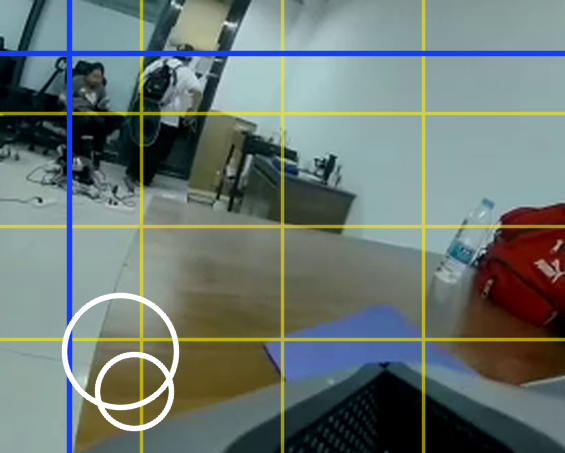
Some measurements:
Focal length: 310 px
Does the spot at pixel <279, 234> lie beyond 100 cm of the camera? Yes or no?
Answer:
No.
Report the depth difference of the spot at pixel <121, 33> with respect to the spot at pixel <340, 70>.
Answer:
103.4 cm.
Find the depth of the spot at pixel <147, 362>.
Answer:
22.5 cm.
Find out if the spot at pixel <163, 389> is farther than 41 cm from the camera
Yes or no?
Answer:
No.
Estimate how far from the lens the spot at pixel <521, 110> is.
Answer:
82.6 cm.
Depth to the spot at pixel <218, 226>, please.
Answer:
56.6 cm.
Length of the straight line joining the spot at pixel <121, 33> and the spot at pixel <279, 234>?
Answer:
403.1 cm.
